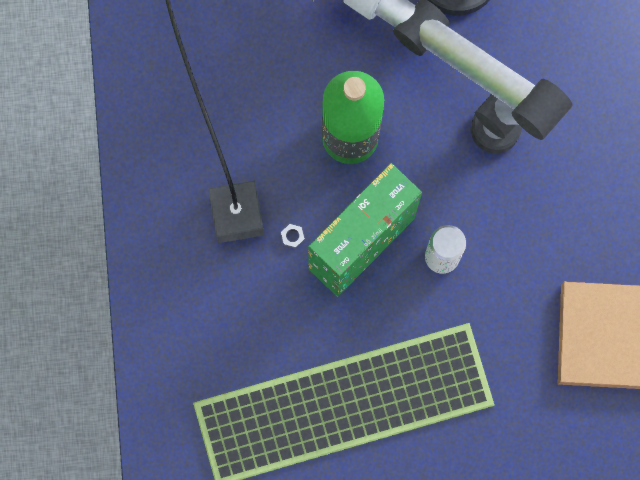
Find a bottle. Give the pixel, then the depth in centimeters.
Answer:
(352, 116), 280.2 centimeters

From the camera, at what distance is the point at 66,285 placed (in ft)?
13.03

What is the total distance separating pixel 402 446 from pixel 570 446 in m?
0.25

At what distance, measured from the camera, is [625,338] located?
2973 mm

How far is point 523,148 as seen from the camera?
3.06 meters

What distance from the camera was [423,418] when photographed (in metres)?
2.98

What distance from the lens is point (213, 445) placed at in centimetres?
296.6

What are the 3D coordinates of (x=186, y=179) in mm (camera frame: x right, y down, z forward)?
(-205, -93, 3051)

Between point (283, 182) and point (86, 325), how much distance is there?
102.9cm

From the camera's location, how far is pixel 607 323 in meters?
2.98

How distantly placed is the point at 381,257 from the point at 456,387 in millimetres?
230

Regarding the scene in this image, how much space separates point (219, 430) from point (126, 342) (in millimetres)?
196

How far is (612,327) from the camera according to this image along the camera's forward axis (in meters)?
2.98

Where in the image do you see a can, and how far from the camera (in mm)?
[445, 249], 2899 mm

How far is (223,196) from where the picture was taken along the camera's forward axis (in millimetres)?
2983

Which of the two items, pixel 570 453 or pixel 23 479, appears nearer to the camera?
pixel 570 453

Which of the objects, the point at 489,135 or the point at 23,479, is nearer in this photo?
the point at 489,135

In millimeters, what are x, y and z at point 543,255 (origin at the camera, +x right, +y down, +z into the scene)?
(342, 24, 3034)
